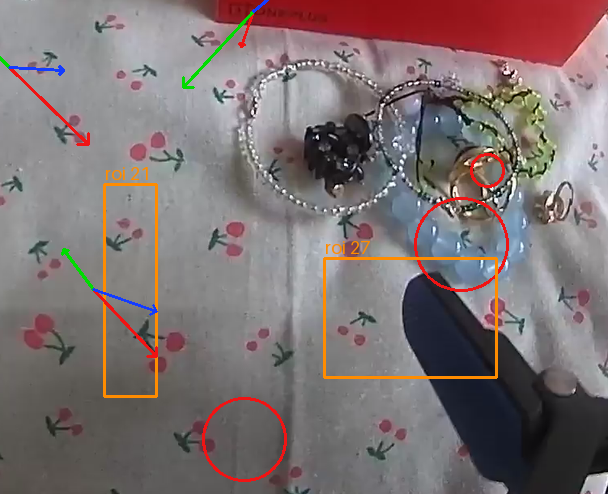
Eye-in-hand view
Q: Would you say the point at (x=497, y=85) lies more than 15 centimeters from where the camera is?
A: Yes
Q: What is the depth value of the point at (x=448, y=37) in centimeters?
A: 19.9
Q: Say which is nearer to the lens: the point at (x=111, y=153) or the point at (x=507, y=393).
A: point at (x=507, y=393)
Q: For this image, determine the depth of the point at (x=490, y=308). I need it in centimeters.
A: 17.5
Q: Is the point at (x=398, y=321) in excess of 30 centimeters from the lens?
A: No
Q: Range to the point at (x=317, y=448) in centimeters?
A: 14.6
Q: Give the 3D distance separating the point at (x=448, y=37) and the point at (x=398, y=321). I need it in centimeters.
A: 12.3
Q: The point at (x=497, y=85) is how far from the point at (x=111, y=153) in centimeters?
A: 16.5
